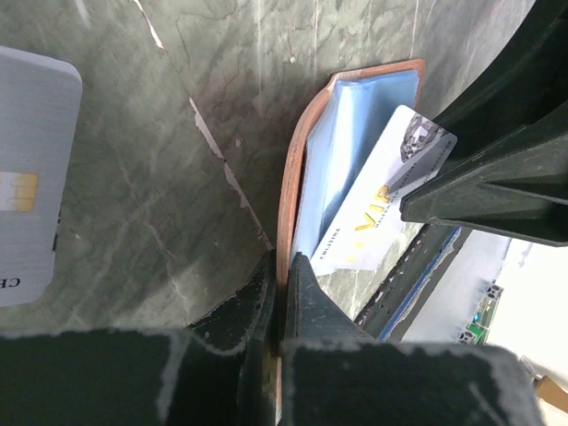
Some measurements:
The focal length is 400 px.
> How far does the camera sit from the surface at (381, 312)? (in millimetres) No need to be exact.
327
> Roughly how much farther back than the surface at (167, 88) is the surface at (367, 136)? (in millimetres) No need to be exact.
61
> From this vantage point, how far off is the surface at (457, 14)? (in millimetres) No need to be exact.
225
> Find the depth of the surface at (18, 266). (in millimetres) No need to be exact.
91
